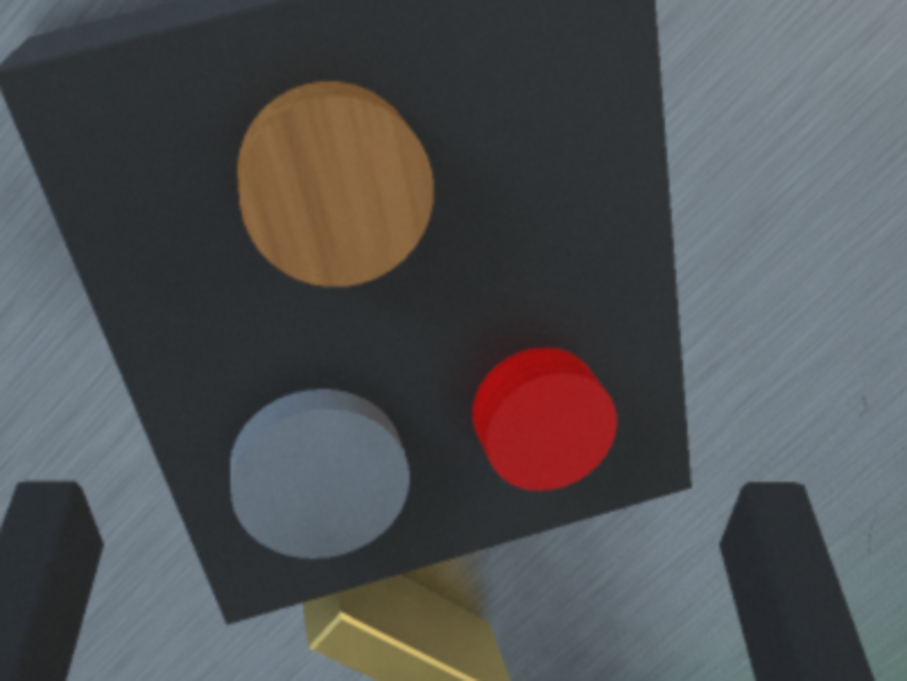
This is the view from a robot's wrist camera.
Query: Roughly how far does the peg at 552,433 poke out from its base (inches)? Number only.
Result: 0.4
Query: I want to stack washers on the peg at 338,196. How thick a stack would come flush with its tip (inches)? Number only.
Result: 0.5
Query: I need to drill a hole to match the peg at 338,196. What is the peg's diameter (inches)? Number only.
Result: 1.2
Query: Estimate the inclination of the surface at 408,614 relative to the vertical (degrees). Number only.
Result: 0
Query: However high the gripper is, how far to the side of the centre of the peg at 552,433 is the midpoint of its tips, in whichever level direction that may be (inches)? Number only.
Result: 1.3
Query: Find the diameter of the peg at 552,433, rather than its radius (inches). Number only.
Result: 1.0
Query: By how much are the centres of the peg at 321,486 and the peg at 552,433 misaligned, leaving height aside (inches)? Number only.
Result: 1.8
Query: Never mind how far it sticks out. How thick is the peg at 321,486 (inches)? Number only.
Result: 1.3
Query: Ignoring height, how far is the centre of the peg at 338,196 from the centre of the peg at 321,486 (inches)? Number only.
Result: 2.3
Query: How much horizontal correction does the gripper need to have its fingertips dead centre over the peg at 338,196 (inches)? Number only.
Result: 1.6
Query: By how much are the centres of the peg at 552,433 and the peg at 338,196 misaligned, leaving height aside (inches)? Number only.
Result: 2.5
